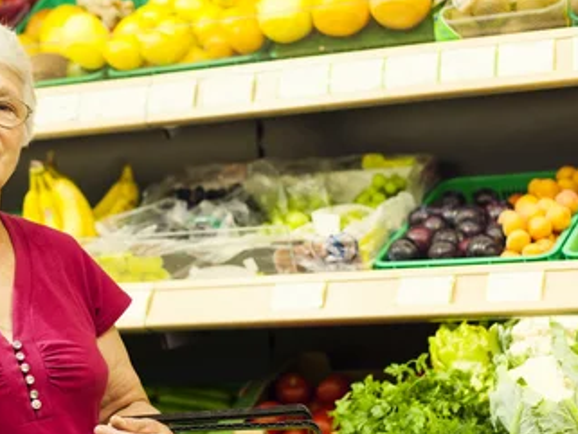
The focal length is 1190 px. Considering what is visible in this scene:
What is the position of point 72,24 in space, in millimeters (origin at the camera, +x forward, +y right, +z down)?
(3226, -585, -522)

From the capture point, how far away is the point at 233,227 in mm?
3113

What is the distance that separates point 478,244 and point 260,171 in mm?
800

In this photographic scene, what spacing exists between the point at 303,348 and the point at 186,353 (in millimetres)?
381

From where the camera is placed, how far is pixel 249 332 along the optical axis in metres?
3.56

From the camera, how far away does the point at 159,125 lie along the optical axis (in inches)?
118

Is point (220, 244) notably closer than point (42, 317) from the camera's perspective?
No

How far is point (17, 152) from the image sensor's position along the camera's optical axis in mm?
2065

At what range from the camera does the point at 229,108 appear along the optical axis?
9.50ft

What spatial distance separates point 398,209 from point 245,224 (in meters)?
0.42

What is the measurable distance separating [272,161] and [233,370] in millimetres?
649

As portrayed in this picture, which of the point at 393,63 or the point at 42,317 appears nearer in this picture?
the point at 42,317

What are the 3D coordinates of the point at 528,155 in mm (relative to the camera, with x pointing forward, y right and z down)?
(3345, 653, -166)

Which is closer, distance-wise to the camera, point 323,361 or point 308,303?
point 308,303

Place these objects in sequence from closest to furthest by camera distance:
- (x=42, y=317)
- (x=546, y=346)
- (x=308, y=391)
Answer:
1. (x=42, y=317)
2. (x=546, y=346)
3. (x=308, y=391)

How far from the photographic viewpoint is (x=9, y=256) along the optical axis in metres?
2.10

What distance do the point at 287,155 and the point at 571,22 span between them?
1.06 meters

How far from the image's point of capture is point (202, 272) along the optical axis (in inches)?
116

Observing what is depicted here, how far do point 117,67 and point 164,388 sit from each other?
0.95 meters

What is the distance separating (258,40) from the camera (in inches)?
119

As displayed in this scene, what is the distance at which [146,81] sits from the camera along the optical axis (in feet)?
9.89

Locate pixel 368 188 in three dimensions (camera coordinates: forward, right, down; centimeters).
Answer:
(325, 21, -8)

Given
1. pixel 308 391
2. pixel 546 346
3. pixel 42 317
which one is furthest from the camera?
pixel 308 391
